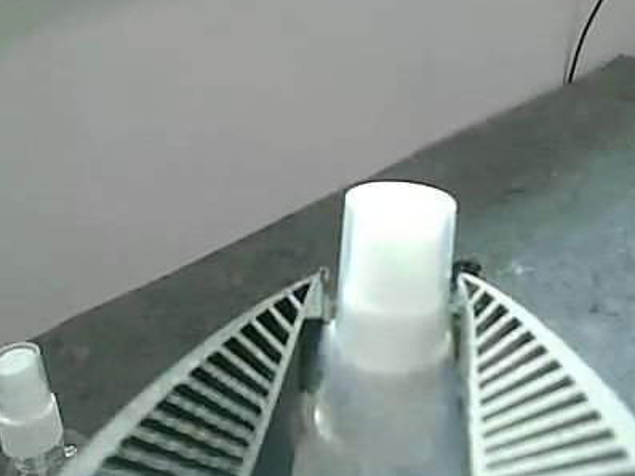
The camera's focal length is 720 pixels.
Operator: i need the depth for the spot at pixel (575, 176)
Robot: Around 57.4 cm.
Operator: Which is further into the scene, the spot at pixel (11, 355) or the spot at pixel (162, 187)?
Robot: The spot at pixel (162, 187) is the more distant one.
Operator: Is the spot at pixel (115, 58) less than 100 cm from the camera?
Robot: yes
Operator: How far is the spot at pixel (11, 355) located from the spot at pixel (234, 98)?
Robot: That's roughly 26.0 cm.
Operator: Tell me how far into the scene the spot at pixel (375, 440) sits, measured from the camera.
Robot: Close to 13.7 cm.
